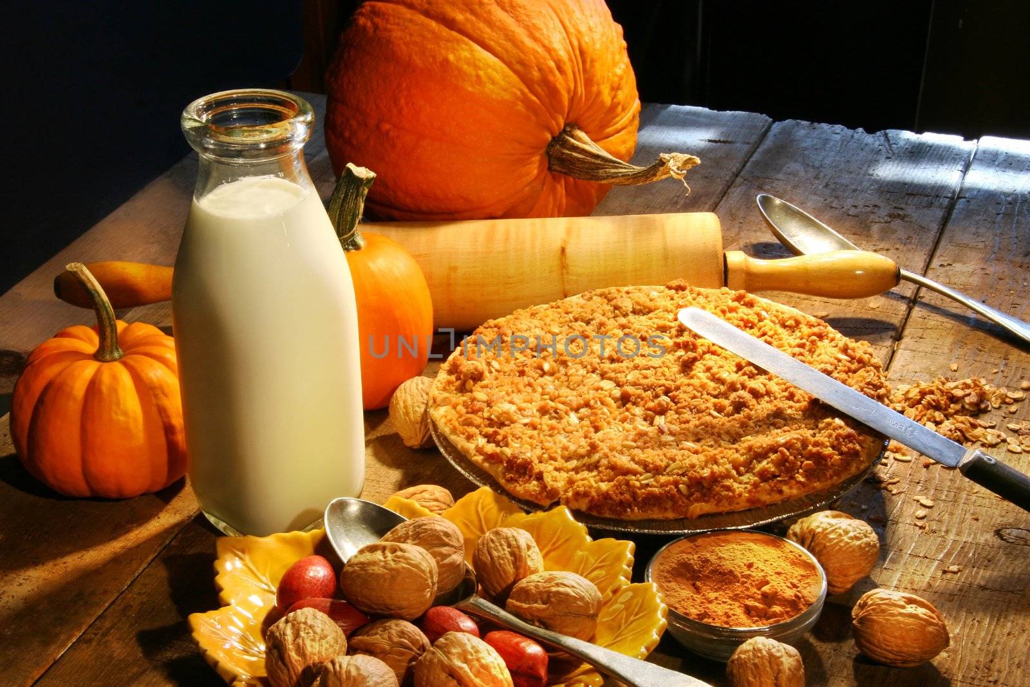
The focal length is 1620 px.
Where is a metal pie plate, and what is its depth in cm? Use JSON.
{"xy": [664, 525], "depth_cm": 74.8}
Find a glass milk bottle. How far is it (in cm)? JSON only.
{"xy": [265, 324], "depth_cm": 71.5}
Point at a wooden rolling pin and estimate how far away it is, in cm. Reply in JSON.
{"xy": [554, 262], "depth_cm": 94.8}
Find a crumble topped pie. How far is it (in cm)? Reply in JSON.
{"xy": [651, 406], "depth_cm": 80.7}
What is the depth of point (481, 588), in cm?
71.2
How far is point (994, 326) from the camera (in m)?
0.94
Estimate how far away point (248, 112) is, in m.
0.71
